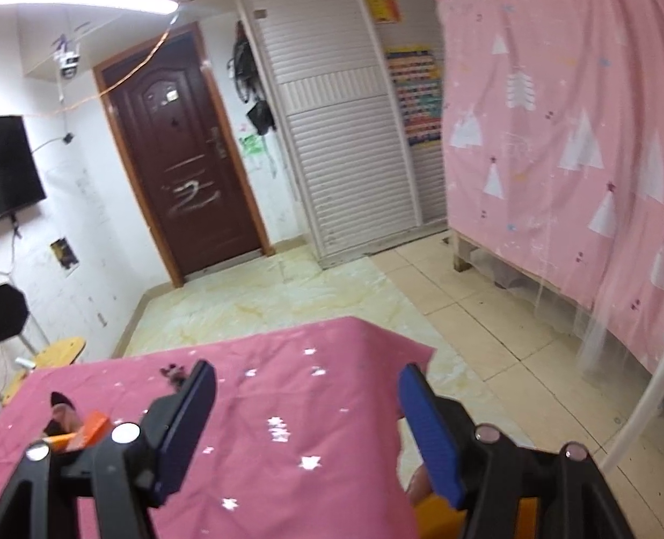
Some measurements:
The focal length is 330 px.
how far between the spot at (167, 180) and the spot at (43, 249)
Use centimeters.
122.5 centimeters
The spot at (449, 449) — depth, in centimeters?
7.0 centimeters
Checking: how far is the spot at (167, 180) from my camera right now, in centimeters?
232.5 centimeters
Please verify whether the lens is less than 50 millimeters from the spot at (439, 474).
nope
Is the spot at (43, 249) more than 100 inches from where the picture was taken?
nope
